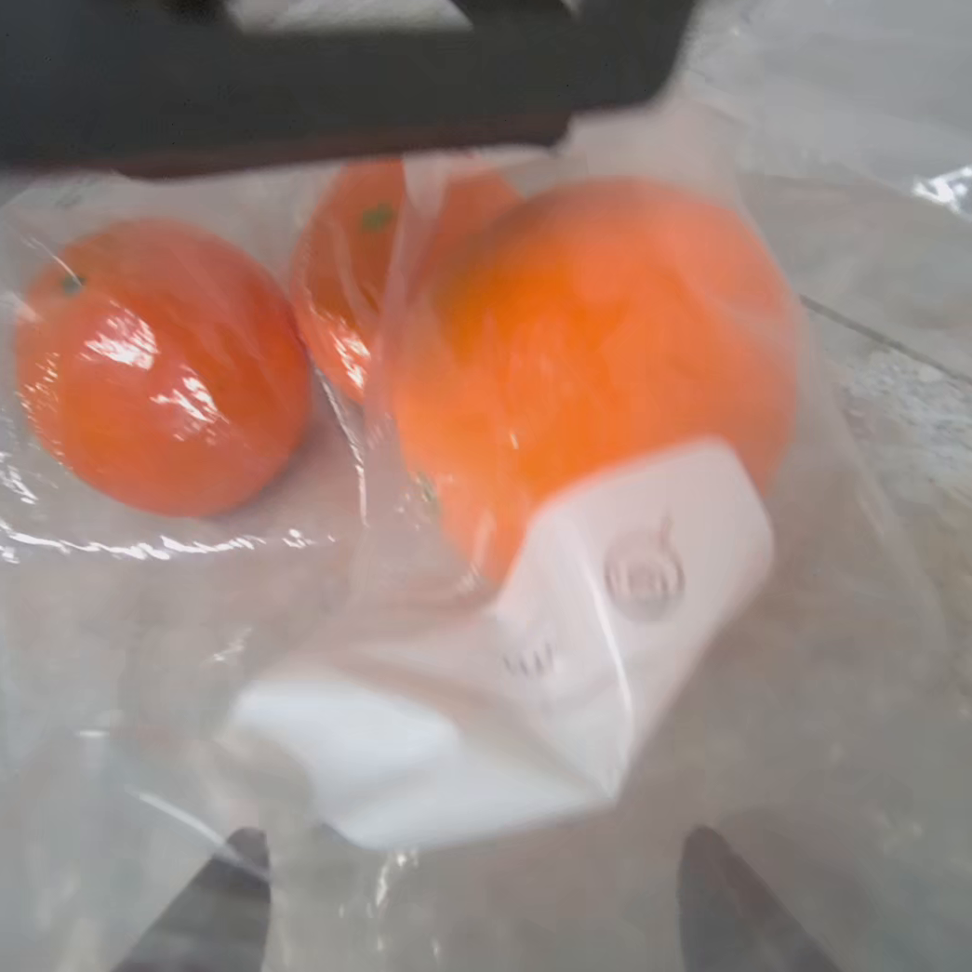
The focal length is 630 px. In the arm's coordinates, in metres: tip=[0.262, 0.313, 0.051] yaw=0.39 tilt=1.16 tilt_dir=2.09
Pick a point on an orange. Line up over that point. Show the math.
Orange: at (158, 353)
Where the gripper would land: (534, 886)
Gap right in the image ≈ -0.078 m
Gap up in the image ≈ 0.102 m
Image right, in the arm's axes = (cos(yaw), sin(yaw)) = (cos(0.39), sin(0.39)) = (0.925, 0.380)
Image up, in the arm's axes = (-sin(yaw), cos(yaw)) = (-0.380, 0.925)
Move = gap right × image right + gap up × image up = -0.078 × (0.925, 0.380) + 0.102 × (-0.380, 0.925) = (-0.111, 0.065) m
New position = tip + move = (0.262, 0.313) + (-0.111, 0.065) = (0.151, 0.378) m
Length of the move = √((-0.111)² + 0.065²) = 0.129 m
Lined up before the move (within 0.02 m)? 0.129 ≥ 0.02, so no
